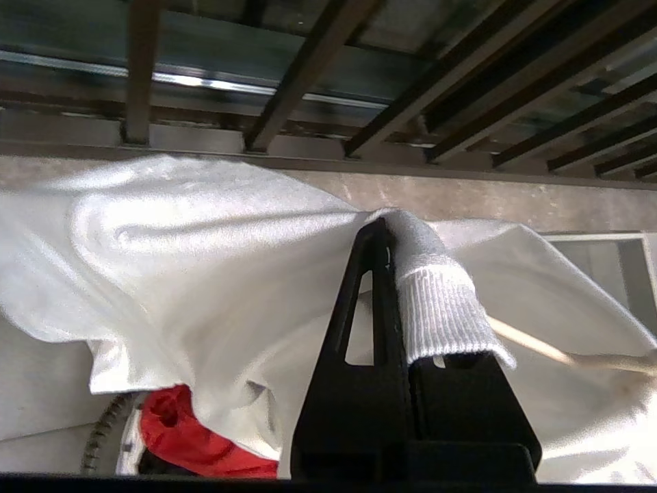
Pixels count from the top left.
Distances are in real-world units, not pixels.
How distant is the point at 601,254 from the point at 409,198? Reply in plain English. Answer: Straight-line distance, the point at 409,198 to the point at 601,254: 97.7 cm.
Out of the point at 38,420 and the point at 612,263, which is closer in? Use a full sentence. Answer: The point at 38,420 and the point at 612,263 differ in depth, and the closer of them is the point at 38,420.
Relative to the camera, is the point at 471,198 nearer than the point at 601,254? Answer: yes
